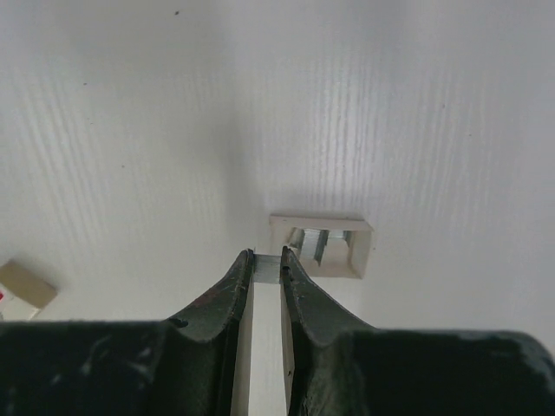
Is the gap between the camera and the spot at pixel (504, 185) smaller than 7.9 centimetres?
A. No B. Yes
A
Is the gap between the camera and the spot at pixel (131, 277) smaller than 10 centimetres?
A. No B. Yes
A
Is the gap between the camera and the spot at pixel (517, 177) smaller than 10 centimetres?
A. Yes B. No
B
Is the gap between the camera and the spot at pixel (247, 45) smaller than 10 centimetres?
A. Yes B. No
B
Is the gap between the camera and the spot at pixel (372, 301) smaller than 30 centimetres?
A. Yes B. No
A
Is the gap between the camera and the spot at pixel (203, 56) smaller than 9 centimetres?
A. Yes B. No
B
